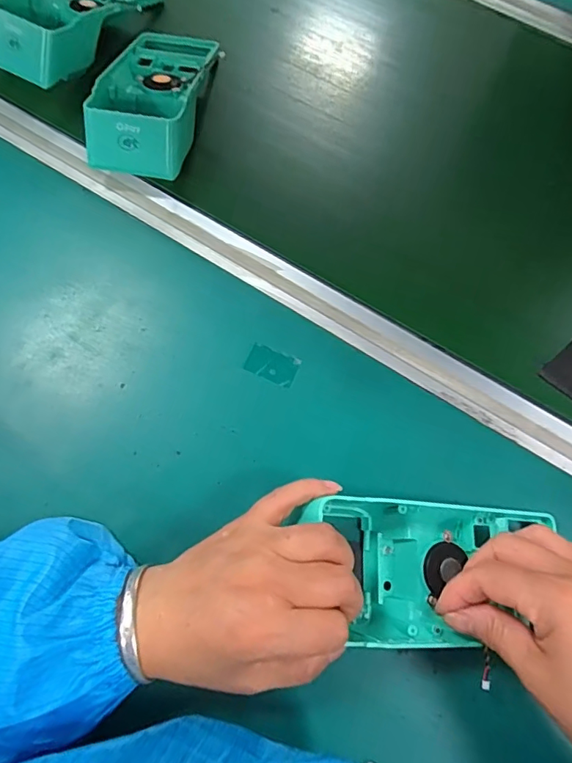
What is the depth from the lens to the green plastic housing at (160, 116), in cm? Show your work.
Edge pixels: (166, 34), (122, 173)
Actual size across the view ≈ 13.2 cm
Size in the image = sqrt((166 - 122)^2 + (173 - 34)^2) = 146 px
Focal length ≈ 480 px
Distance from the camera = focal length * actual size / size in the image = 480 * 13.2 / 146 = 43.4 cm
